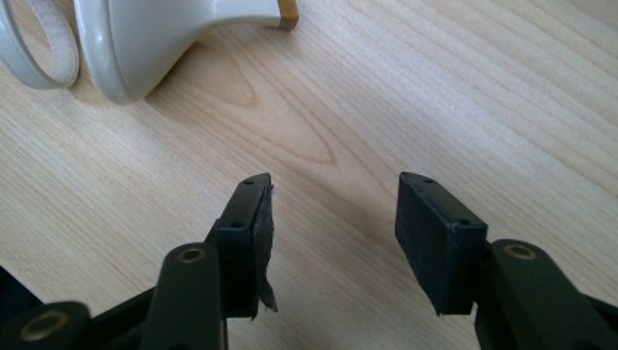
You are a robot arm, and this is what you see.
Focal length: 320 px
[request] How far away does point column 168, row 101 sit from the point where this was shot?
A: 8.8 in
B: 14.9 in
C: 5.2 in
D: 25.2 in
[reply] C
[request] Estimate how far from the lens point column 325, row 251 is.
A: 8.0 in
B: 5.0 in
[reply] B
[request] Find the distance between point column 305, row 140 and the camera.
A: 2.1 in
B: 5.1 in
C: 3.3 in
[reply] B
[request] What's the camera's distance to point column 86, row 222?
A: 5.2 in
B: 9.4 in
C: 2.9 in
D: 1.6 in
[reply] A
